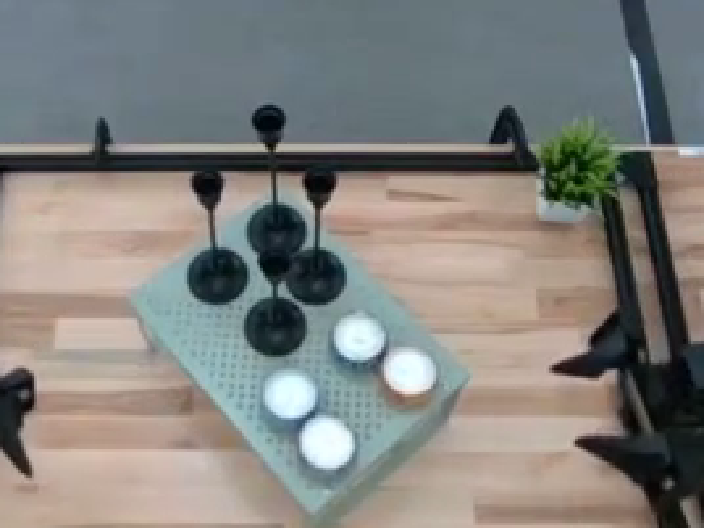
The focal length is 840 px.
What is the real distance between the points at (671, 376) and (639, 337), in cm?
4.6
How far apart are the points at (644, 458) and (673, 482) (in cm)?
3.1
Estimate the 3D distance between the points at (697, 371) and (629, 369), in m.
0.09
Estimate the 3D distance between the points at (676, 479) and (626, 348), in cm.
12.7
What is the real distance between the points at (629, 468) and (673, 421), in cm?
6.1
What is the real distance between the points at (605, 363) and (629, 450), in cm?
9.3
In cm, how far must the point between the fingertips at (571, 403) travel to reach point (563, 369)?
3.8
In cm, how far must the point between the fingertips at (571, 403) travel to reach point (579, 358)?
4.8
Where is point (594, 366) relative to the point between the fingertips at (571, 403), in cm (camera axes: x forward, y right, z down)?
3.8, 3.6, -3.0
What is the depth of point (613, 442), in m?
0.75
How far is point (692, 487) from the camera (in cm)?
72.7
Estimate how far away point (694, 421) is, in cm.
78.4
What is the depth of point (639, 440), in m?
0.75
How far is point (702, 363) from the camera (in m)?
0.74
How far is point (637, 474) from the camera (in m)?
0.78
